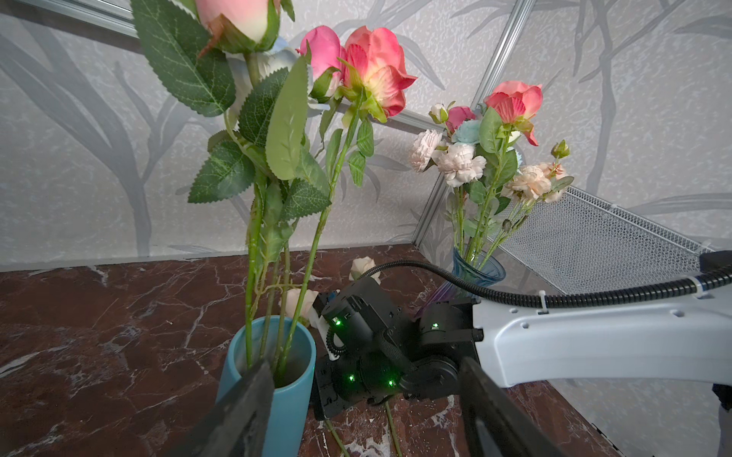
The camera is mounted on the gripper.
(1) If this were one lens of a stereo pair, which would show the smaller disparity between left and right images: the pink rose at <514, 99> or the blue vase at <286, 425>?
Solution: the pink rose
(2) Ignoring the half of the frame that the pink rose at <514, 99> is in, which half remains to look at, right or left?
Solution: left
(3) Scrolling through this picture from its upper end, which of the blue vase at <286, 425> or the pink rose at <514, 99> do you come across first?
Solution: the pink rose
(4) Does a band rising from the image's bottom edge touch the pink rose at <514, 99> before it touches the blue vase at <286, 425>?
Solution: no
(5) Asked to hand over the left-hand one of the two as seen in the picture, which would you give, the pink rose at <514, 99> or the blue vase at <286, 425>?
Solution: the blue vase
